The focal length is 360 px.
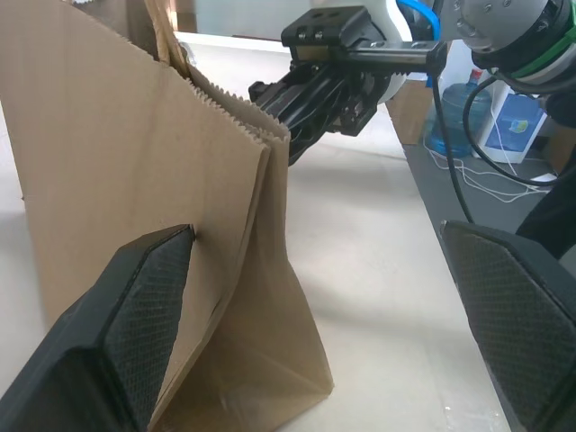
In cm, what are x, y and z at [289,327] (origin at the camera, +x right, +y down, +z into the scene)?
(0.1, 3.7, 11.9)

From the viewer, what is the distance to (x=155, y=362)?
0.072m

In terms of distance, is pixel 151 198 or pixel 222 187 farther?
pixel 151 198

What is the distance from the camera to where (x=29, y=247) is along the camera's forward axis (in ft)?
0.730

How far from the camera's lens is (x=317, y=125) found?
0.169m

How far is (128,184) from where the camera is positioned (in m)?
0.116

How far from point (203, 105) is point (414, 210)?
0.239 meters

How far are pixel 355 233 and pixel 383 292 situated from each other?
55mm

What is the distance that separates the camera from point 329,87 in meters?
0.173

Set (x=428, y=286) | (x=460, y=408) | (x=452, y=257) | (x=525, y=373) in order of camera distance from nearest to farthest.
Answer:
(x=525, y=373), (x=452, y=257), (x=460, y=408), (x=428, y=286)

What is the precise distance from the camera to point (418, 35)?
0.201 m

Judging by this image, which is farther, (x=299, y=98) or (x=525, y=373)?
(x=299, y=98)

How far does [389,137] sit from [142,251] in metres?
0.366

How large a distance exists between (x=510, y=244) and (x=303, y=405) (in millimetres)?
118

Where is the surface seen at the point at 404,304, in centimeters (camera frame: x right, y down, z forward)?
(7.0, 5.3, 20.9)

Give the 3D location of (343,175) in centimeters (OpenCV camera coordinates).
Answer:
(5.1, -3.6, 32.2)

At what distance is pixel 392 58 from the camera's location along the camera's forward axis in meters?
0.164

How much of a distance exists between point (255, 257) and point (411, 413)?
0.406 feet

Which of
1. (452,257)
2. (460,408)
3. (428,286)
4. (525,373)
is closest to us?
(525,373)

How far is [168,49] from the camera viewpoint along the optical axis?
0.299 ft

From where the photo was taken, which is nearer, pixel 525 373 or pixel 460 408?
pixel 525 373

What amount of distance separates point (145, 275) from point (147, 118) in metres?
0.053

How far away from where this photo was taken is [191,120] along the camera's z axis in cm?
9.0
